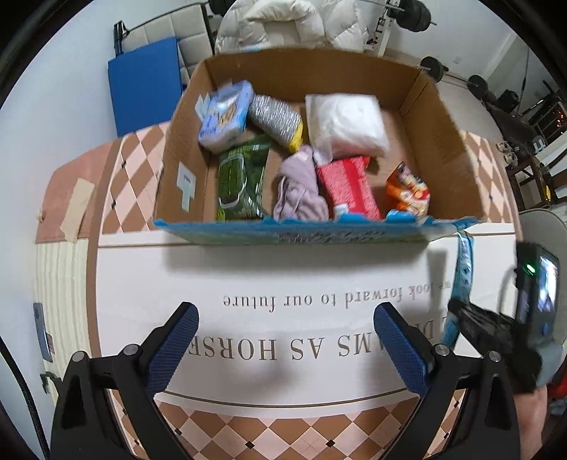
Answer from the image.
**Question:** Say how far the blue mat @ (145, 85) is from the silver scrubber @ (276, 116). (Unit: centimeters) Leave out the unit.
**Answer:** 66.6

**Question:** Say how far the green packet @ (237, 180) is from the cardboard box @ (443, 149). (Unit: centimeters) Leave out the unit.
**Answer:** 26.4

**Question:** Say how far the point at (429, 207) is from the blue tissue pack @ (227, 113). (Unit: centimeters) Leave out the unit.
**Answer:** 29.8

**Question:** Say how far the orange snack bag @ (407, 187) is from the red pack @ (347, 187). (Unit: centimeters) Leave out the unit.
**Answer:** 7.3

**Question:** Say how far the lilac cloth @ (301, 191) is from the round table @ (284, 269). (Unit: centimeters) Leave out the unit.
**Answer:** 9.1

